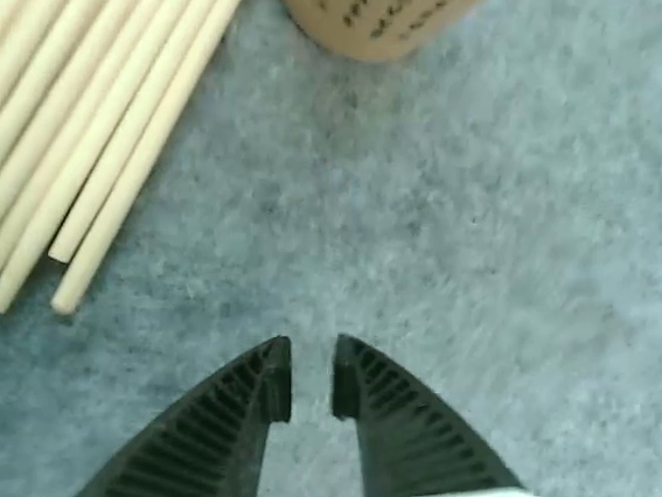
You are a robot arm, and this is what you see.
How much greater is the camera distance to point [320, 44] than to point [62, 307]? Answer: 1.0 inches
What's the camera depth reading for point [504, 238]? Answer: 6.9 inches
Answer this for the image: point [109, 254] closer to the camera than point [377, 387]? Yes or no? Answer: no
Let me know the depth of point [256, 102]. Answer: 6.0 inches
How far away does point [352, 238] sit from the point where this was shot? Answer: 6.3 inches
